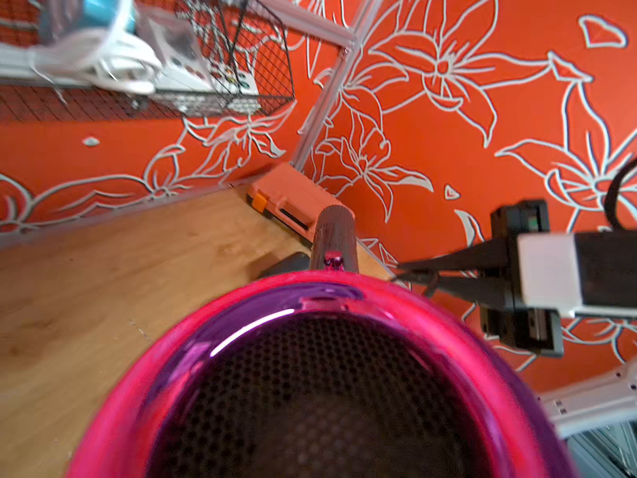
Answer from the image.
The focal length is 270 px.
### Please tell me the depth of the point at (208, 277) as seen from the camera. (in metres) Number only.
0.598

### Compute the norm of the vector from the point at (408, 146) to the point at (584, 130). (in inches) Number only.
14.2

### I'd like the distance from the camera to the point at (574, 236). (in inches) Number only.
8.0

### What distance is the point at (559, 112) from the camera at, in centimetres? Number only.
56.4

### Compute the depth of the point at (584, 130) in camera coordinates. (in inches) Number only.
21.7

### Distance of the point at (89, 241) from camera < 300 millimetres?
no

